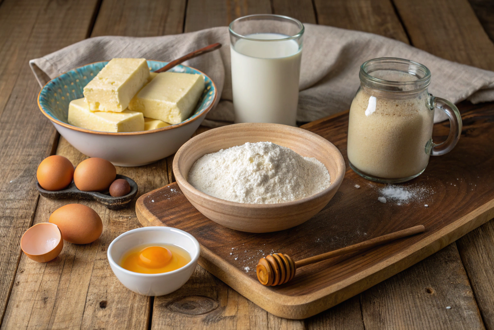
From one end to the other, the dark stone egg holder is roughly 10.7 cm.
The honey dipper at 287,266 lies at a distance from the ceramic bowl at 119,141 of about 27.8 cm.
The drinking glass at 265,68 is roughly 8.8 cm across.
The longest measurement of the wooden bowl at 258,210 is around 17.2 cm.
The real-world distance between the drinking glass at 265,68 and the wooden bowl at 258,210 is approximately 26.7 cm.
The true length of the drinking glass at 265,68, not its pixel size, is 13.8 cm.
